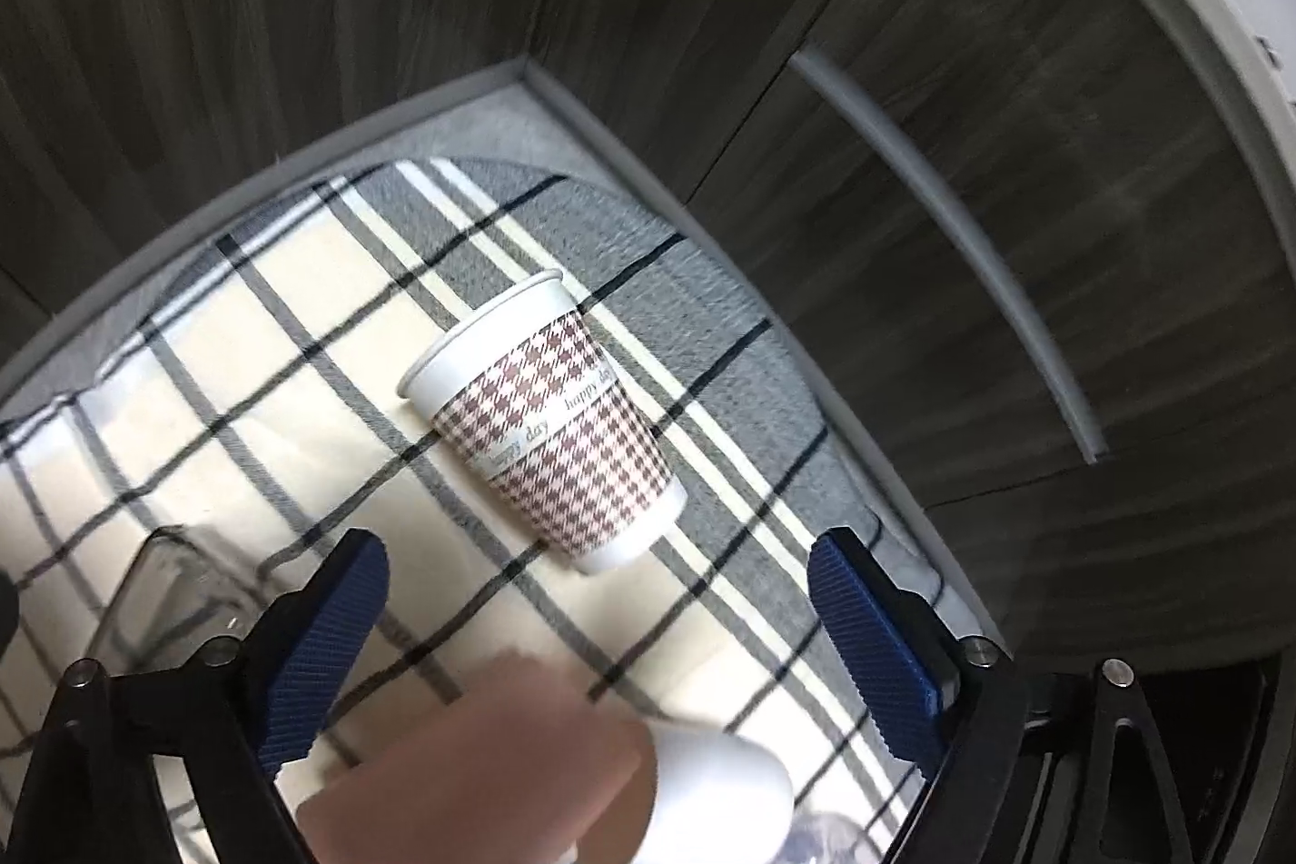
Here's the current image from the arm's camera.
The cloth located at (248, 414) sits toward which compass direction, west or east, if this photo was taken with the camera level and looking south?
east
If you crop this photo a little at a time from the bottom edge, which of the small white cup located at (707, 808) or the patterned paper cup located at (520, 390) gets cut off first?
the small white cup
